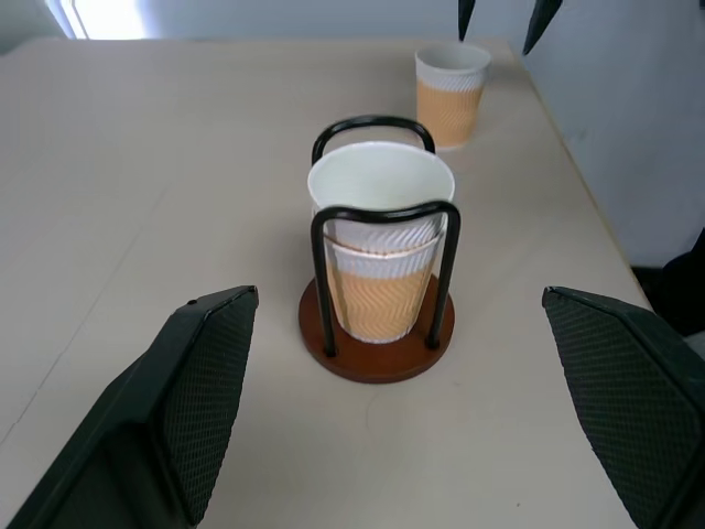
Which is nearer to the camera, would you say: the spot at (43, 260) or the spot at (484, 445)? spot at (484, 445)
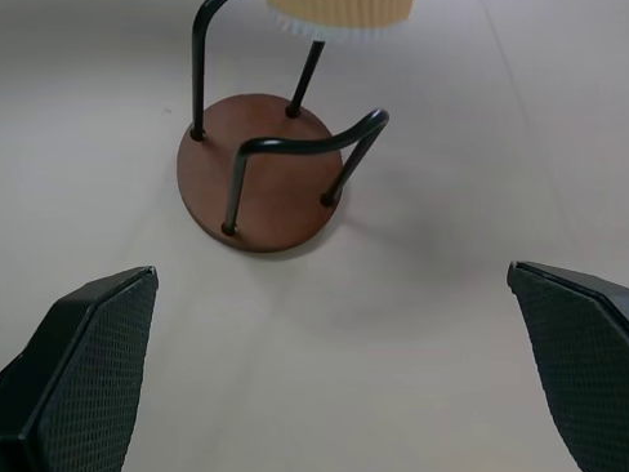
Which is nearer to the camera, would you say: the spot at (294, 183) or the spot at (87, 312)? spot at (87, 312)
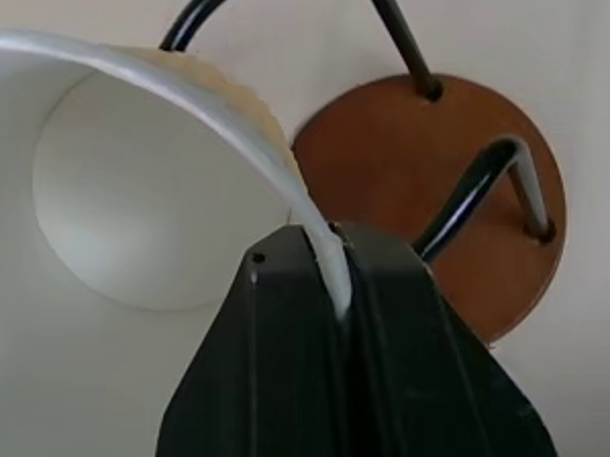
Which is nearer to the camera, would you say: the spot at (376, 296) or the spot at (523, 221)? spot at (376, 296)
